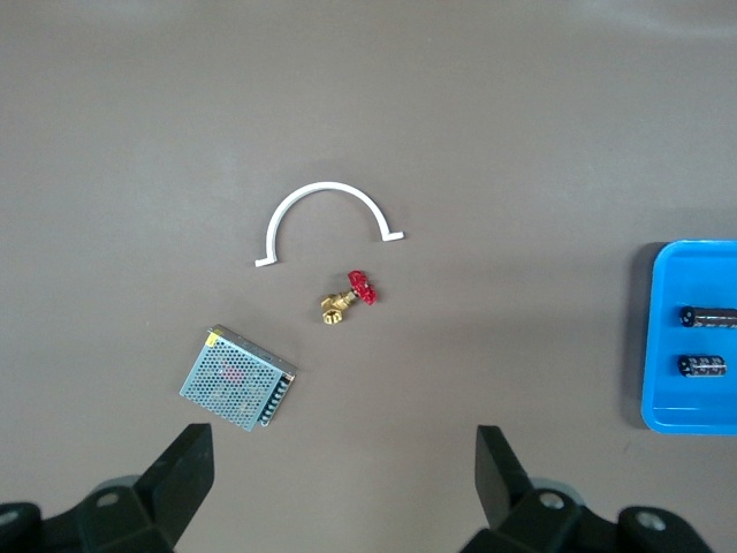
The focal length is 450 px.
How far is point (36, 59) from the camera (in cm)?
58.6
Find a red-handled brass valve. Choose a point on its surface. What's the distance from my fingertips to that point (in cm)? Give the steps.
Where the fingertips would meet: at (344, 450), depth ≈ 16.4 cm
Red-handled brass valve: at (334, 304), depth ≈ 59.1 cm
Forward = object depth - fingertip depth = 59.1 - 16.4 = 42.7 cm
Right of the fingertips ≈ -3.9 cm
Down from the fingertips ≈ -3.1 cm
Straight-line distance = √(forward² + right² + down²) = √(42.7² + (-3.9)² + (-3.1)²) = 43.0 cm
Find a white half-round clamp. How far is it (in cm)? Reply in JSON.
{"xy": [318, 187], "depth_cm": 59.0}
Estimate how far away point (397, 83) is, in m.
0.585
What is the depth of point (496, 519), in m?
0.123
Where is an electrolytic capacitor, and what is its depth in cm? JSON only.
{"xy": [692, 365], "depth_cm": 59.2}
